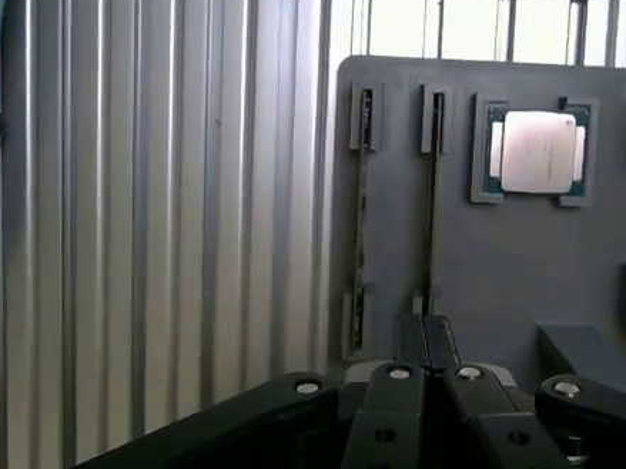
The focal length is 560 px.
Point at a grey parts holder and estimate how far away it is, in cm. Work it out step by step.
Location: (525, 263)
Edge pixels: (514, 373), (528, 64)
Apparent size = √((528 - 514)² + (373 - 64)²) = 309 px
True size ≈ 17.2 cm
Depth = focal length · true size / apparent size = 560 · 17.2 / 309 = 31.2 cm
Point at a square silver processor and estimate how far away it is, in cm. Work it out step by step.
Location: (538, 141)
Edge pixels: (539, 111), (539, 193)
Apparent size = 193 - 111 = 82 px
True size ≈ 4.2 cm
Depth = focal length · true size / apparent size = 560 · 4.2 / 82 = 28.7 cm
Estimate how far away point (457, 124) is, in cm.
30.2
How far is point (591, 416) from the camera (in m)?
0.095
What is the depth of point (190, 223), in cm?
31.5
